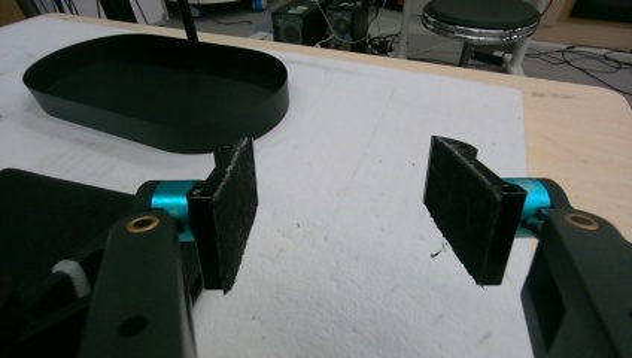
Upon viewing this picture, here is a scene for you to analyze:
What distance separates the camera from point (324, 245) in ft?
0.670

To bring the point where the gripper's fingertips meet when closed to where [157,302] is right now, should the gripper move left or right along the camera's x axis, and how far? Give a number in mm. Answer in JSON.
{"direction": "left", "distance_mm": 34}

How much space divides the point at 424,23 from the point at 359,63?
70.1cm

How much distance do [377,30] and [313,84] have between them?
198.0cm

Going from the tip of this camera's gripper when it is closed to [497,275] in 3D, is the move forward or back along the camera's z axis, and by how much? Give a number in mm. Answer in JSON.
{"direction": "back", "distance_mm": 29}

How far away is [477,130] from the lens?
0.289m

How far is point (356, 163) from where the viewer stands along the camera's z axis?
261 mm

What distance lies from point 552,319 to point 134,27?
66.5 centimetres

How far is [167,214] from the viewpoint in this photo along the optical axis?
0.235ft

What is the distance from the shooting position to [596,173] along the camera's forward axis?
0.845 ft

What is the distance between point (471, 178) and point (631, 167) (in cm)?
28.3

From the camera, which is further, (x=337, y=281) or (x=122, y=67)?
(x=122, y=67)

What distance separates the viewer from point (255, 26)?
2468 millimetres

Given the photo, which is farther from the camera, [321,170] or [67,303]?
[321,170]

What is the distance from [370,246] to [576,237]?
0.461 feet

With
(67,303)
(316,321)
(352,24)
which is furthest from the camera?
(352,24)

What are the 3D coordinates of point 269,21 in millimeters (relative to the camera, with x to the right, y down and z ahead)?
(-354, -1189, 2449)

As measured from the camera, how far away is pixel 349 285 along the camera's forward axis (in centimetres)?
18.4

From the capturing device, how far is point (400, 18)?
7.733 ft

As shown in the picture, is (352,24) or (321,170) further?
(352,24)

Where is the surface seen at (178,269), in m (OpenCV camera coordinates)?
(-0.025, 0.016, 0.058)

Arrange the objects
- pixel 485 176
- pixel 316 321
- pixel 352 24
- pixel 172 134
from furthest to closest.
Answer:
pixel 352 24, pixel 172 134, pixel 316 321, pixel 485 176

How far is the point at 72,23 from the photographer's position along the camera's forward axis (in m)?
0.571

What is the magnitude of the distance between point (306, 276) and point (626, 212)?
23.3 cm

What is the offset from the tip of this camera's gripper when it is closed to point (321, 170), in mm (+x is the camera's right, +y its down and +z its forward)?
(-5, -13, 143)

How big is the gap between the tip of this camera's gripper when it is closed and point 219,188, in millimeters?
48

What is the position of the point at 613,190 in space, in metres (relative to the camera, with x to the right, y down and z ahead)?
(0.227, 0.009, 0.245)
